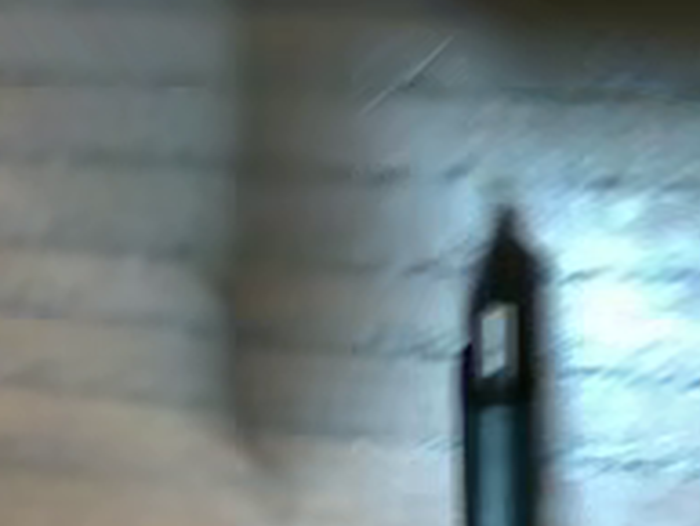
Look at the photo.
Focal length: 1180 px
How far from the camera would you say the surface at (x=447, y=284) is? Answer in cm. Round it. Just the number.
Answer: 10
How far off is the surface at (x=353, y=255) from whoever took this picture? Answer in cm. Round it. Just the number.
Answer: 10
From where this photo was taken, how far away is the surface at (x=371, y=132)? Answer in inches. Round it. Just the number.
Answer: 3
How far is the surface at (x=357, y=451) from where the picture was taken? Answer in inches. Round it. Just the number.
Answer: 4
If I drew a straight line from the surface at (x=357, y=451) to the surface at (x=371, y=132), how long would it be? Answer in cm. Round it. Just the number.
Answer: 3
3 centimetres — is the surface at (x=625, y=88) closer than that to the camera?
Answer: No.
